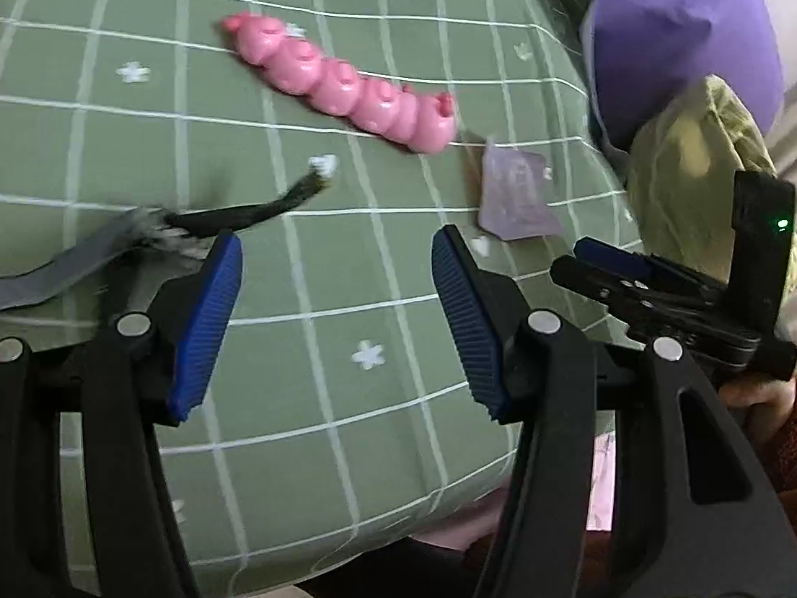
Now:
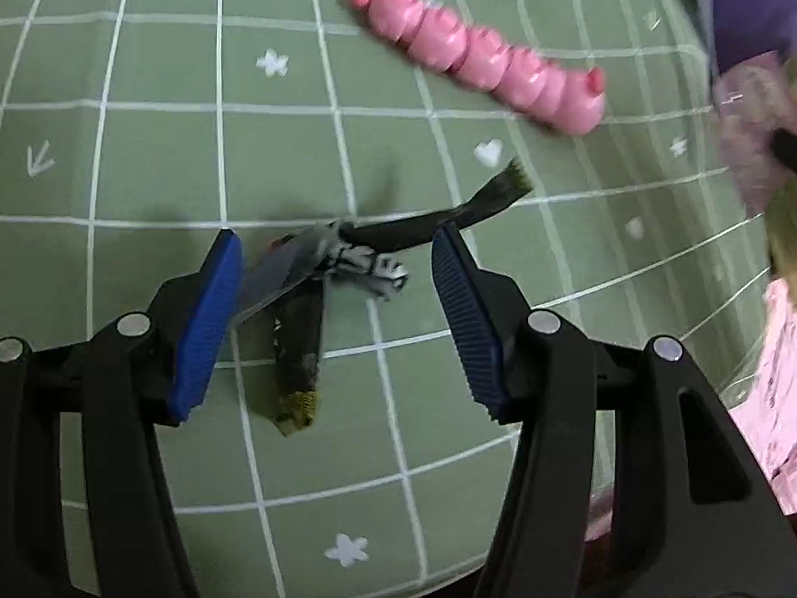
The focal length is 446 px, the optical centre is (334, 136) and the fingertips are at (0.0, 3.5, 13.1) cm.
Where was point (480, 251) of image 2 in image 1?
[305, 249]
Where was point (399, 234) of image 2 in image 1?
[212, 221]
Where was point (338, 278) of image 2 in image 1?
[151, 254]
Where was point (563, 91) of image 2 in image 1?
[416, 115]
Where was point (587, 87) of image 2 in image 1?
[438, 109]
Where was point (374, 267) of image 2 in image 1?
[182, 247]
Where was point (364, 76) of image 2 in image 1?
[215, 91]
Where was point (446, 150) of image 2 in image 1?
[279, 158]
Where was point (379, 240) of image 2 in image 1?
[198, 226]
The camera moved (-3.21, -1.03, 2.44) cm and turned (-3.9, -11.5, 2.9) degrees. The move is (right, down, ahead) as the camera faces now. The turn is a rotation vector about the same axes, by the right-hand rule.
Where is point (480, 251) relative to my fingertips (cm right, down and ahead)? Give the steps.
Same point in image 1: (305, 249)
Lens distortion: too large to triangulate
Depth by eye ≈ 17.3 cm
Right of the camera ≈ 6.0 cm
Down from the camera ≈ 4.8 cm
From the fingertips = (right, down, depth) - fingertips = (6.0, 4.8, 17.3) - (0.0, 3.5, 13.1) = (6.0, 1.3, 4.2) cm
If I closed now, would that point be between the fingertips? no
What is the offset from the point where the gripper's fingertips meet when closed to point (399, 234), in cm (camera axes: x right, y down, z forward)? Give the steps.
Same point in image 1: (212, 221)
Lens distortion: small
Corrected for the turn = (212, 221) rotated by (3.9, 11.5, -2.9) degrees = (309, 191)
Disparity in x = 309 - 399 = -90 px
Pixels from centre = 309 - 334 = -25 px
Depth = (focal length × move right - pixels from centre × move ahead) / disparity = (446 × (-3.21) - (-25) × 2.44) / (-90) = (-1431.66 - (-61)) / (-90) = -1370.66 / (-90) = 15.2 cm
Right of the camera = (x - centre x) × depth / focal length = (399 - 334) × 15.2 / 446 = 2.2 cm
Down from the camera = (y - centre y) × depth / focal length = (234 - 136) × 15.2 / 446 = 3.3 cm
From the fingertips = (right, down, depth) - fingertips = (2.2, 3.3, 15.2) - (0.0, 3.5, 13.1) = (2.2, -0.2, 2.1) cm
If I closed now, would that point be between the fingertips? no
